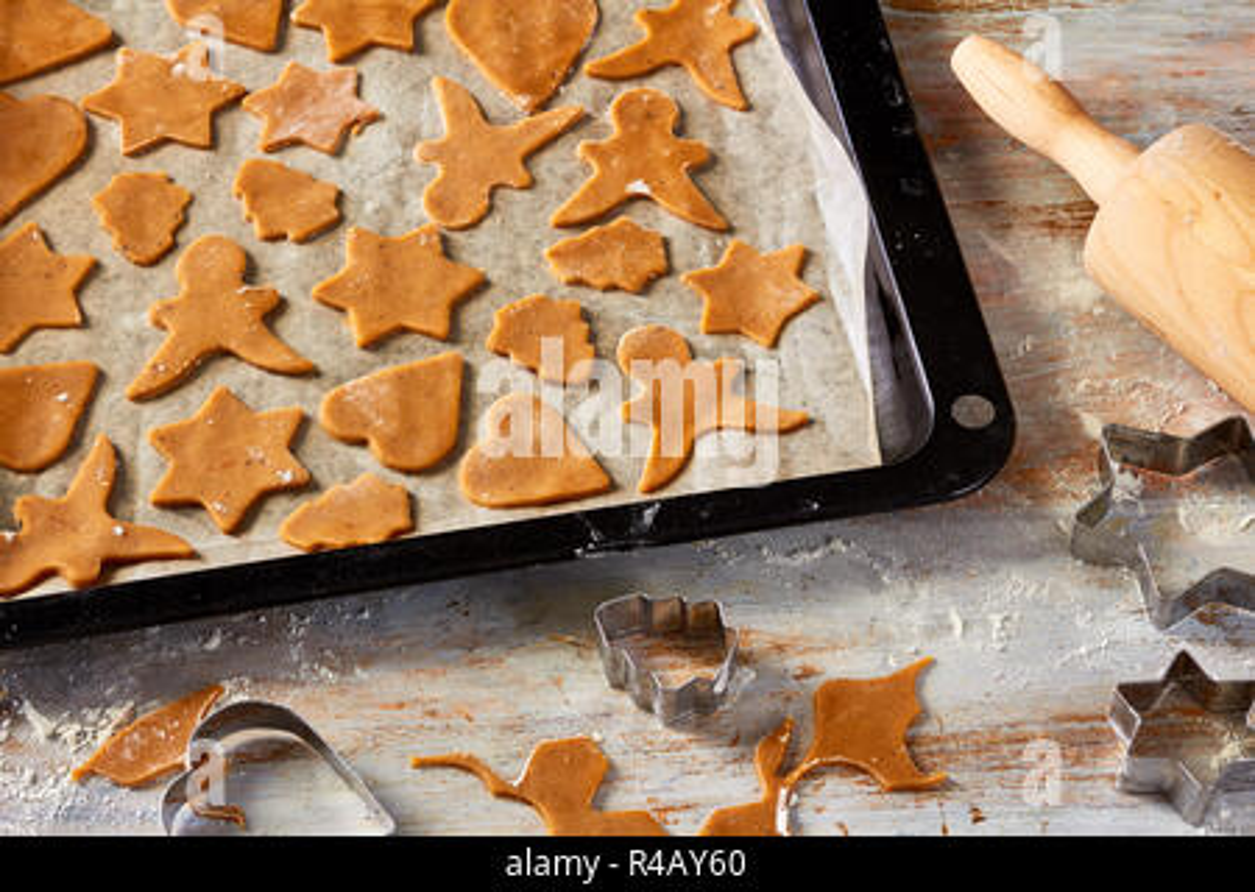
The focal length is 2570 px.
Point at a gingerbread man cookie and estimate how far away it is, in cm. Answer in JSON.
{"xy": [687, 400], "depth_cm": 92.5}
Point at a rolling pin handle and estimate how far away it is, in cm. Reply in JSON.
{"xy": [1041, 115], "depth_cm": 92.9}
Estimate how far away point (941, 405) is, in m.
0.890
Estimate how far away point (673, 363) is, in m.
0.933
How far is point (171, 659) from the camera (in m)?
0.873
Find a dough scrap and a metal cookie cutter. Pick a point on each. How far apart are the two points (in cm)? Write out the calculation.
Dough scrap: at (556, 790), depth ≈ 84.2 cm
Metal cookie cutter: at (263, 726), depth ≈ 85.6 cm
Difference in the image plane ≈ 10.0 cm
Depth difference = 85.6 − 84.2 = 1.4 cm
Total distance = √(difference in the image plane² + depth difference²) = √(10.0² + 1.4²) = 10.1 cm
